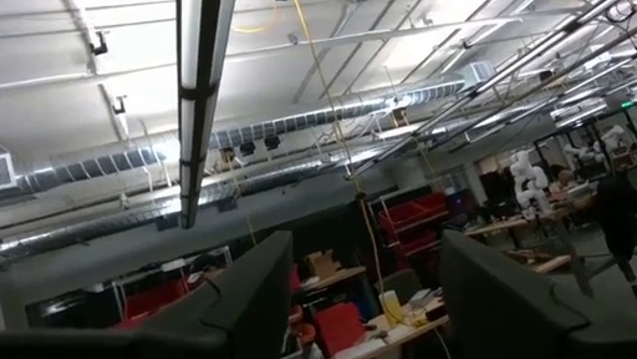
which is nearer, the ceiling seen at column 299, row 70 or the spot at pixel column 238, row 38 The spot at pixel column 238, row 38
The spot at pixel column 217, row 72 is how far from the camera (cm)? 188.0 centimetres
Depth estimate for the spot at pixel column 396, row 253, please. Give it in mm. 4852 millimetres
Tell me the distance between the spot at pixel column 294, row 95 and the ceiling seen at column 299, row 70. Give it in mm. 482 millimetres
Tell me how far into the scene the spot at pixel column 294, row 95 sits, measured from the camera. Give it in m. 4.269 metres
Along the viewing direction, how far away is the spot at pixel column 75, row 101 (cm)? 315.1 centimetres
